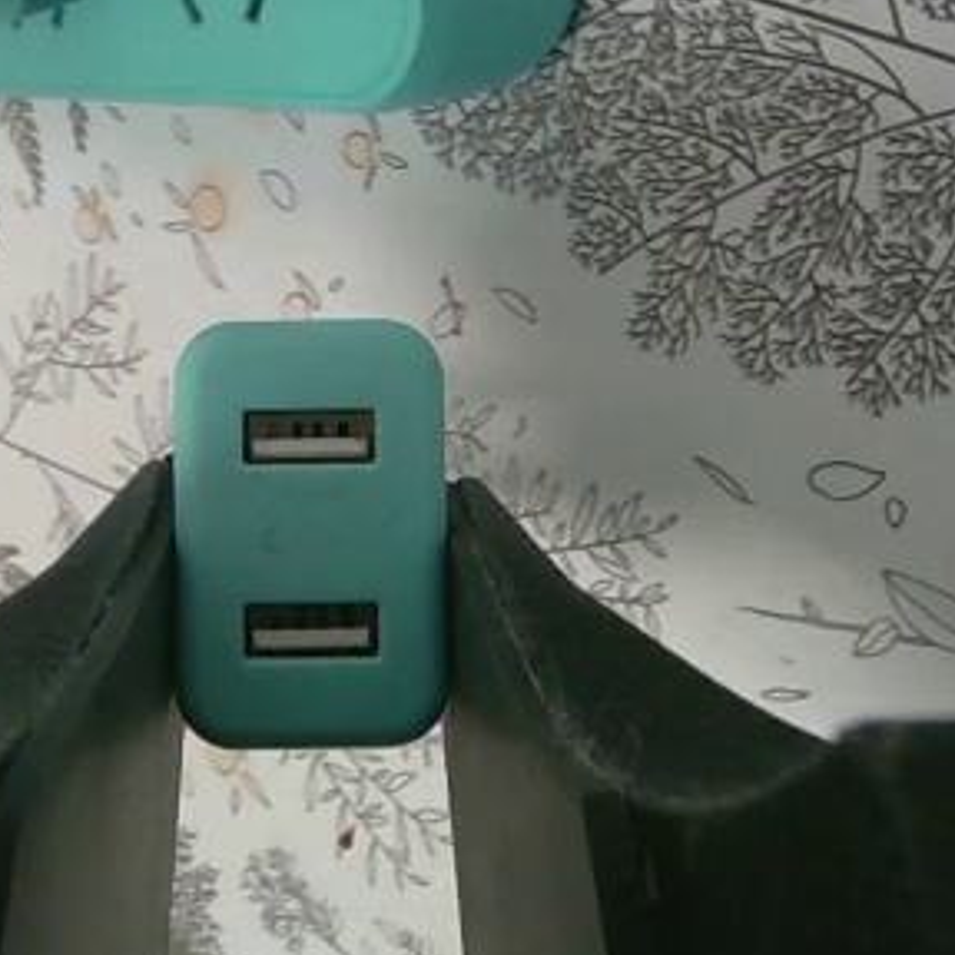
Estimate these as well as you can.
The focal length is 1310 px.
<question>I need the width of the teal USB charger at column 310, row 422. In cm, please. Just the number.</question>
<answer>2.5</answer>
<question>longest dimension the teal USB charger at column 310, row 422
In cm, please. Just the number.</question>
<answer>3.9</answer>
